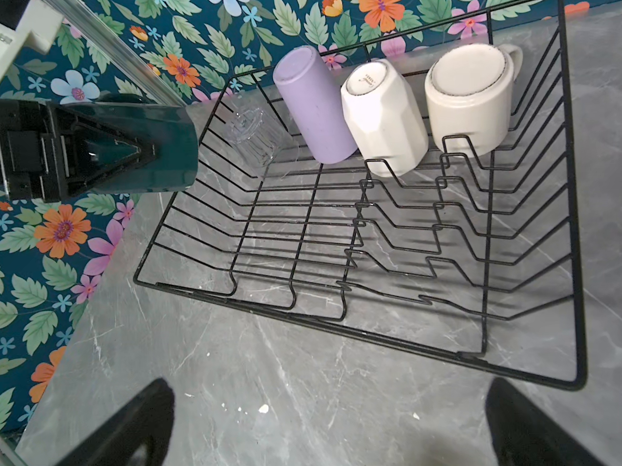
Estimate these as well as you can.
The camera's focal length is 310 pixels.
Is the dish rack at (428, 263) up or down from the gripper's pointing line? For pointing at the dish rack at (428, 263), the required vertical shift in the gripper's own frame is down.
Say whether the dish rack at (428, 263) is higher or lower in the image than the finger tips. In the image, the dish rack at (428, 263) appears higher than the finger tips.
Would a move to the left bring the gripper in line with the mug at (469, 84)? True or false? false
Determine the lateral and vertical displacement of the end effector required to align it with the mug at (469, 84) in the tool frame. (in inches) To line the gripper up with the mug at (469, 84) in its own frame, it should move 5.5 inches to the right and 2.3 inches up.
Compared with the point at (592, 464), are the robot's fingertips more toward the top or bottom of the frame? The robot's fingertips are closer to the top edge than the point at (592, 464).
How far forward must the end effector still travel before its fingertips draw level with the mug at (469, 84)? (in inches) Along the tool axis, the mug at (469, 84) sits beyond the tool tip by 10.3 inches.
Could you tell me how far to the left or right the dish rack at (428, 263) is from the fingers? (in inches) Seen from the wrist camera, the dish rack at (428, 263) is offset from the fingertips by 4.6 inches to the right.
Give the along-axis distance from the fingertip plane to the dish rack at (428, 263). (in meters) Along the gripper's pointing direction, the dish rack at (428, 263) lies ahead of the fingertips by 0.226 meters.
